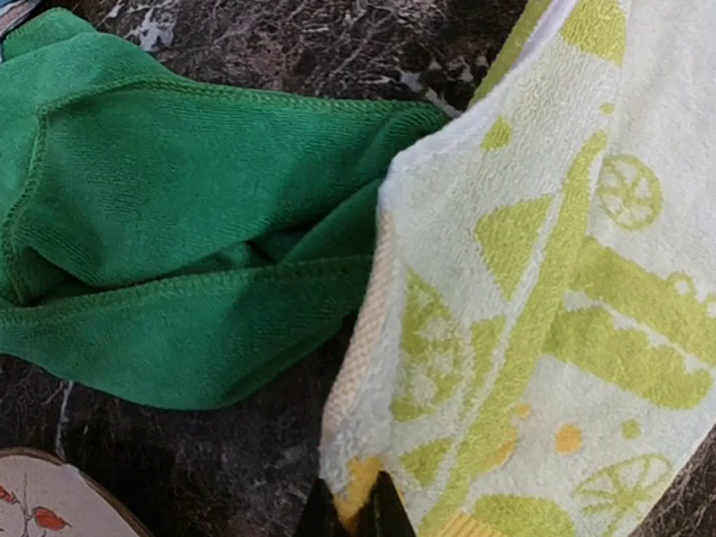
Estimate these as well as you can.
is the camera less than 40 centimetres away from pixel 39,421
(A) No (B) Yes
B
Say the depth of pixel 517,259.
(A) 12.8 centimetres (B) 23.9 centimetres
A
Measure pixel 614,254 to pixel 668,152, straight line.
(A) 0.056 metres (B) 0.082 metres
A
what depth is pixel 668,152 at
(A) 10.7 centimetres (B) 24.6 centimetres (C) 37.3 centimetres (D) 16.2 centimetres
D
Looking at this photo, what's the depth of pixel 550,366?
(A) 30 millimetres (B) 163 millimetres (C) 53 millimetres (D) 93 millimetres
B
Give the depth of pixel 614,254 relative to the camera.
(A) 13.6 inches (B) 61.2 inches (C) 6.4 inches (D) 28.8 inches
C
